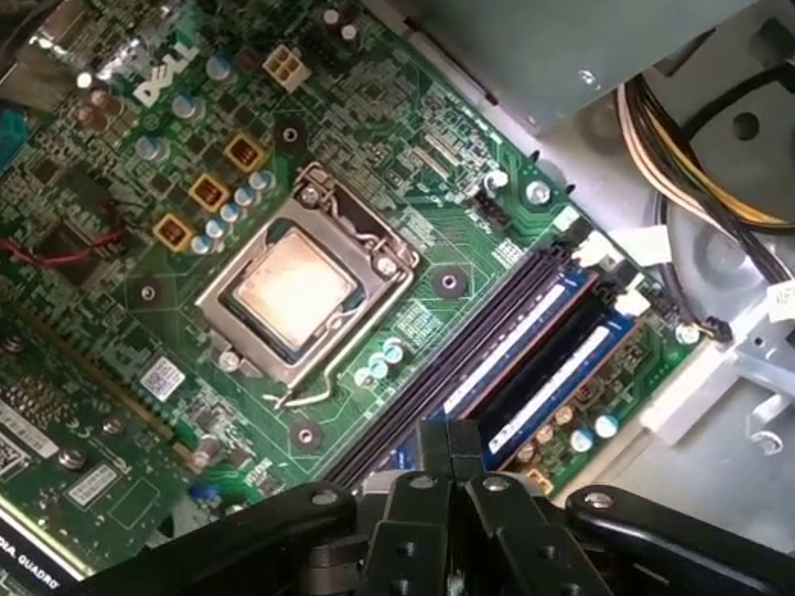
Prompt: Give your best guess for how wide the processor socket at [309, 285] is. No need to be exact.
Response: 69 millimeters

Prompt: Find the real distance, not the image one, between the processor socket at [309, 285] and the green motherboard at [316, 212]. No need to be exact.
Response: 25 millimeters

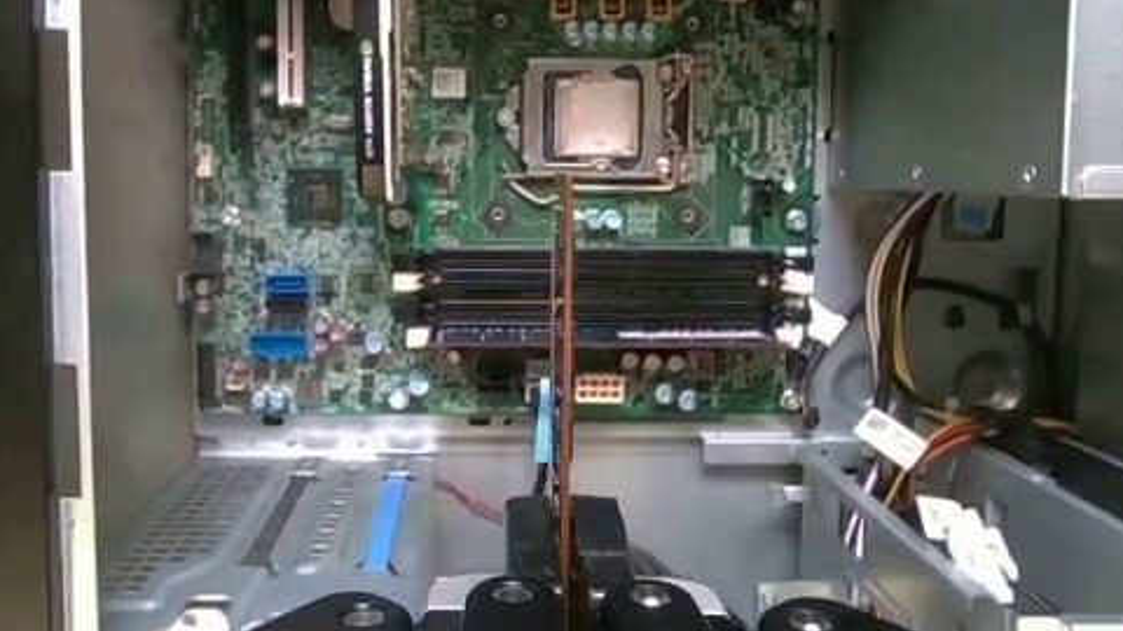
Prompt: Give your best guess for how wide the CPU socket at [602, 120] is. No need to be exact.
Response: 47 millimeters

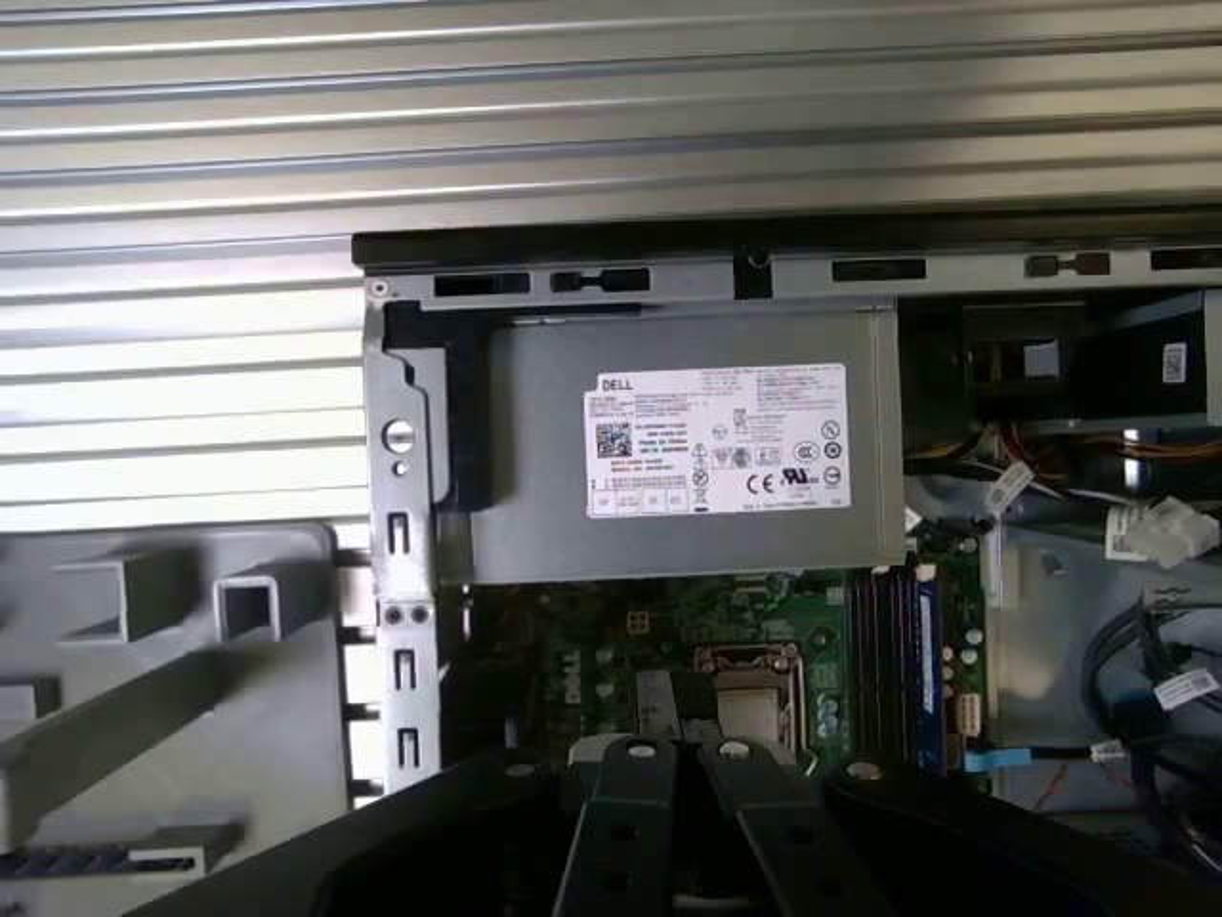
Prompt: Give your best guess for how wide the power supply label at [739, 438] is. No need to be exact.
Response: 42 millimeters

